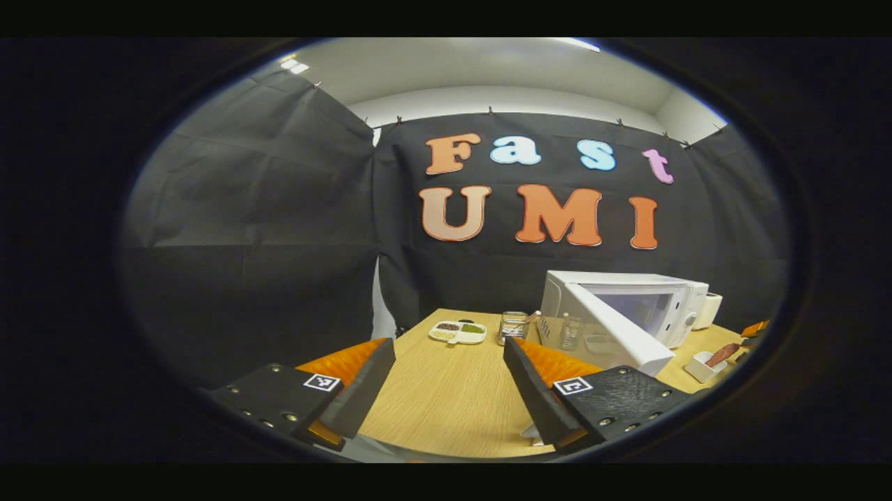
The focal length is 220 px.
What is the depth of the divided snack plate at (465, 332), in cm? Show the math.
True size ≈ 17.3 cm
Edges: (429, 331), (485, 335)
Size in pixels = √((485 − 429)² + (335 − 331)²) = 56 px
Depth = focal length × true size ÷ size in pixels = 220 × 17.3 ÷ 56 = 68.0 cm
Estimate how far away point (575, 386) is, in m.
0.07
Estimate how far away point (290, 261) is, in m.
0.61
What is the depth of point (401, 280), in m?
1.11
